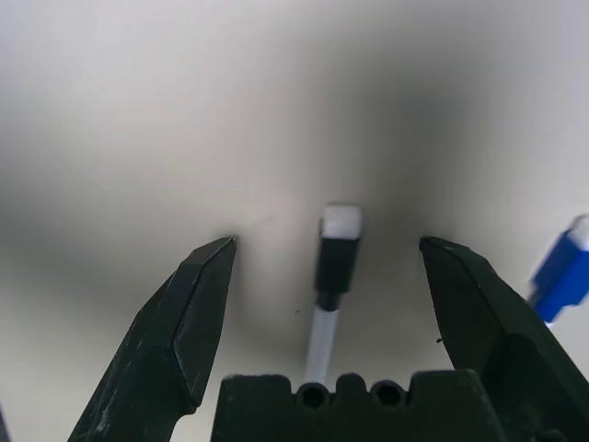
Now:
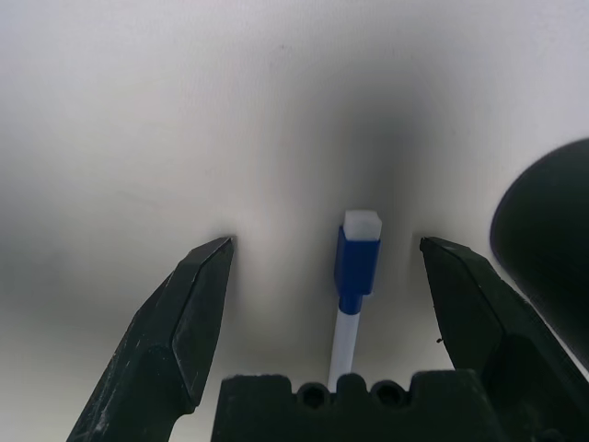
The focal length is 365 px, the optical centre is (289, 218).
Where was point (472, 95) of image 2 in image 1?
out of view
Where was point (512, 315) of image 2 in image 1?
on the gripper
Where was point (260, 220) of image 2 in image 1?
[505, 222]
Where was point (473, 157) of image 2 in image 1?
out of view
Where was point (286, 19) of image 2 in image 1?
out of view
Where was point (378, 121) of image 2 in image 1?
out of view
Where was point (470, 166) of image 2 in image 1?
out of view
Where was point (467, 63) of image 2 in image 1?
out of view
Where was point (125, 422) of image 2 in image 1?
on the gripper
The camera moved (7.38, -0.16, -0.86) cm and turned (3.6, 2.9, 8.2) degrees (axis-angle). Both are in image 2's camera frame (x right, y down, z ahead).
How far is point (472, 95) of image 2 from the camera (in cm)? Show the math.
Same point in image 1: out of view, so can't triangulate
Depth ≈ 11.2 cm
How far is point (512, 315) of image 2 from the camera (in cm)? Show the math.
Same point in image 1: it moves with the camera, so can't triangulate
Depth ≈ 8.0 cm
